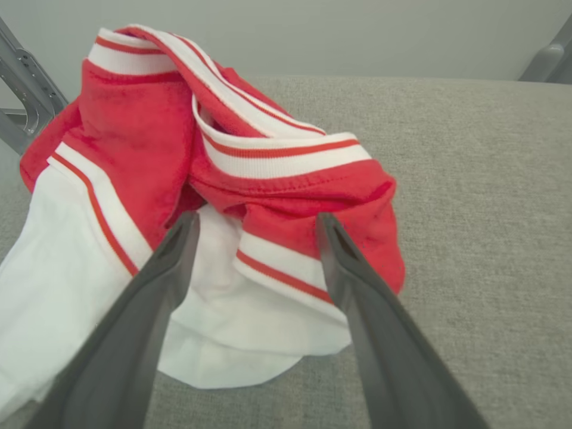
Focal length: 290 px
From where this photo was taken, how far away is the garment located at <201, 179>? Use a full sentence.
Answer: Judging by eye, the garment located at <201, 179> is 11.7 cm from the camera.
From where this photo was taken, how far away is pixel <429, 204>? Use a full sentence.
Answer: Judging by eye, pixel <429, 204> is 15.5 cm from the camera.
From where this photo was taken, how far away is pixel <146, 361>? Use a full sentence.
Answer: Judging by eye, pixel <146, 361> is 6.3 cm from the camera.
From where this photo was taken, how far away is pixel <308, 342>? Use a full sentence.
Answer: Judging by eye, pixel <308, 342> is 11.6 cm from the camera.
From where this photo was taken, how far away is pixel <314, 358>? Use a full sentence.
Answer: Judging by eye, pixel <314, 358> is 12.1 cm from the camera.
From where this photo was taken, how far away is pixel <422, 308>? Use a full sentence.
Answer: Judging by eye, pixel <422, 308> is 13.0 cm from the camera.
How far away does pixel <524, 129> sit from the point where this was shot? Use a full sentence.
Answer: Pixel <524, 129> is at a depth of 18.5 cm.
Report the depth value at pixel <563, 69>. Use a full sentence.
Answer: Pixel <563, 69> appears at a camera distance of 48.5 cm.
